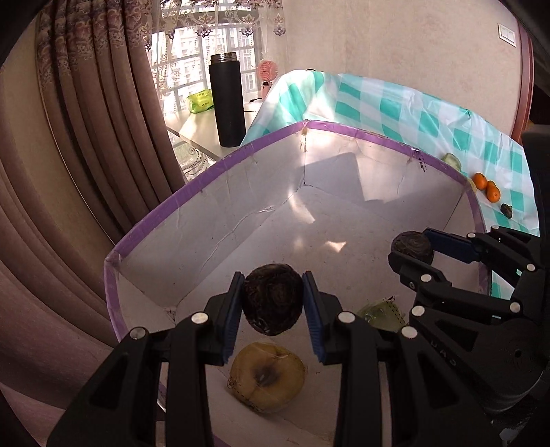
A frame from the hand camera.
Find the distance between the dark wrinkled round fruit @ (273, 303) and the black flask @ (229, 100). Roughly 42.5cm in a straight line.
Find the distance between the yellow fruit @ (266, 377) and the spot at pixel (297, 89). Roughly 37.9cm in a straight line.
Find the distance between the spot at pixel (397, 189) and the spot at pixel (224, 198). Roughly 23.5cm in a straight line.
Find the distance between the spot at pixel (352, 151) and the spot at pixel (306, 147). Roughly 7.1cm in a straight line.
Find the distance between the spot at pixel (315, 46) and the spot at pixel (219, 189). Roughly 97.8cm in a straight line.
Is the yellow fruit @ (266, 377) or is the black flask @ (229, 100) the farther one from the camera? I'd go with the black flask.
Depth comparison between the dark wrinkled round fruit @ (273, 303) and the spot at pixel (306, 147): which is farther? The spot at pixel (306, 147).
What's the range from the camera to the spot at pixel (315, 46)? About 71.4cm from the camera.
